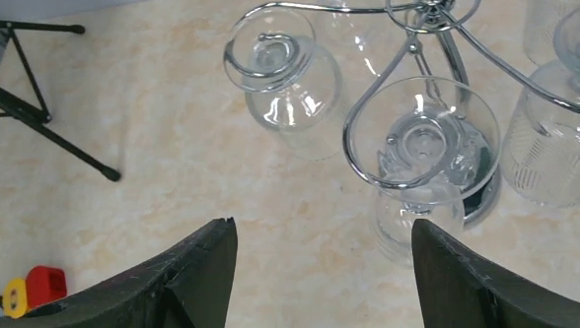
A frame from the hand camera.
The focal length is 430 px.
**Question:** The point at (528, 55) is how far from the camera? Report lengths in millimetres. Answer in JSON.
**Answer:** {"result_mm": 544}

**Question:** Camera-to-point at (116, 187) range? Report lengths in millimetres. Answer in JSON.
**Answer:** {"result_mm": 699}

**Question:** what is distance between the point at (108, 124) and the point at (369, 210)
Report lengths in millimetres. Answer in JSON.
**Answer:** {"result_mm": 478}

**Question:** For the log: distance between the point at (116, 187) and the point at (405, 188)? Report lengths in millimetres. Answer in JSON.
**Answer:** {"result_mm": 596}

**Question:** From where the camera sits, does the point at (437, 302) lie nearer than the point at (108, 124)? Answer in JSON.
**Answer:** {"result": true}

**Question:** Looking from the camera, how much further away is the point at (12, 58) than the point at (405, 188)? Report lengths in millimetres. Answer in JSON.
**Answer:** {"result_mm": 717}

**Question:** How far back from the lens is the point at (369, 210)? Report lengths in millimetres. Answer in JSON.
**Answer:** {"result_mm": 542}

